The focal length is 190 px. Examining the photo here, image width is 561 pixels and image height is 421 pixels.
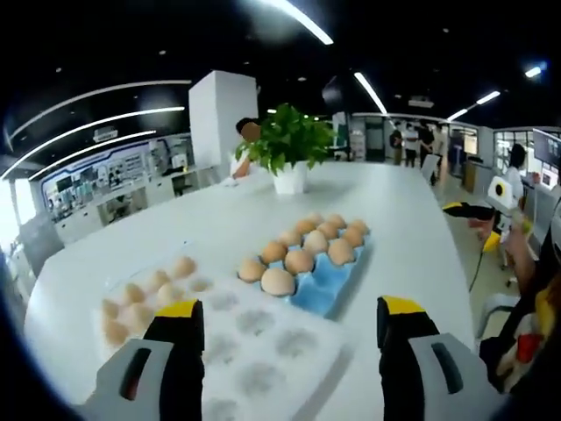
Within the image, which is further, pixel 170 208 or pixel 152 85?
pixel 152 85

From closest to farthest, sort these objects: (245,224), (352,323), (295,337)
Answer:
(295,337), (352,323), (245,224)

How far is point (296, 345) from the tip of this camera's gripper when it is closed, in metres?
0.080

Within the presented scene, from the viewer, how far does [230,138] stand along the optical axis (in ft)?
10.082

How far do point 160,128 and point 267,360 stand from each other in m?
6.419

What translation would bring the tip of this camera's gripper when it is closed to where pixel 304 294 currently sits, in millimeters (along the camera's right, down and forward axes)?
(25, 47, 89)

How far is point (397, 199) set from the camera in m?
0.594

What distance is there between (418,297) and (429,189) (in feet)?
2.403

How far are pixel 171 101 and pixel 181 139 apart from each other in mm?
1921

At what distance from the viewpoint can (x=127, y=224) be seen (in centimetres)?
58.8

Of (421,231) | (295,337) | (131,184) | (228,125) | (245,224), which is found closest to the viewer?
(295,337)

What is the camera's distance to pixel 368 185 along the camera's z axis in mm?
802

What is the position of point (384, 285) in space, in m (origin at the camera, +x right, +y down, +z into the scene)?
(0.149, 0.108, 0.240)

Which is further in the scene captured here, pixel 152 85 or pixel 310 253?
pixel 152 85

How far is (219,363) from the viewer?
125mm

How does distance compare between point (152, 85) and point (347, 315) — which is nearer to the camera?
point (347, 315)

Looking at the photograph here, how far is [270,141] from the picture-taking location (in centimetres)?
60.5

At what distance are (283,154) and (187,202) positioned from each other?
51.9 centimetres

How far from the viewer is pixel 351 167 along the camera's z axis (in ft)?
4.463

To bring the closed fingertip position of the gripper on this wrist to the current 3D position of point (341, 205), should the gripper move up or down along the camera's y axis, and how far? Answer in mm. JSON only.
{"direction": "up", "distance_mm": 78}

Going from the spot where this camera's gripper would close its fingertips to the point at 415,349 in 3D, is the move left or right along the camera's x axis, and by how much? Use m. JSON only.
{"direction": "right", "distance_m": 0.056}

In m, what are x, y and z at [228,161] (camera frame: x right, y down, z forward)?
(-1.045, -0.948, 3.152)

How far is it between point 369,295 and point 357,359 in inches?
4.09

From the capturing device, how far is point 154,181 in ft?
6.810

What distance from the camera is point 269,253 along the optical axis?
279mm

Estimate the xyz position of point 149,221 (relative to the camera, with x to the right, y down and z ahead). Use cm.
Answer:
(-53.7, 2.8, 58.7)

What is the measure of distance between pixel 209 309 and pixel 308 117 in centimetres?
67.1
